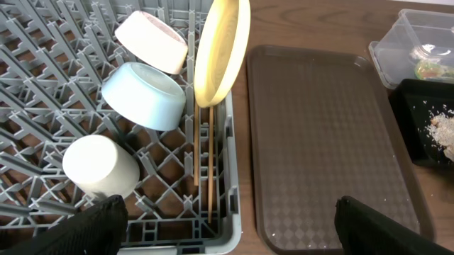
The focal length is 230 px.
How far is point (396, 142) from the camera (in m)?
0.444
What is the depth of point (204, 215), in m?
0.335
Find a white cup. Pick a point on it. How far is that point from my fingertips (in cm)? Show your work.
Where the fingertips would meet: pixel (226, 209), depth ≈ 9.5 cm
White cup: pixel (100, 166), depth ≈ 25.5 cm
Ahead = object depth - fingertip depth = 25.5 - 9.5 = 16.0 cm
Right of the fingertips ≈ -14.2 cm
Down from the fingertips ≈ 1.0 cm
Distance = √(ahead² + right² + down²) = √(16.0² + (-14.2)² + 1.0²) = 21.4 cm
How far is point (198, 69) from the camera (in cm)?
40.1
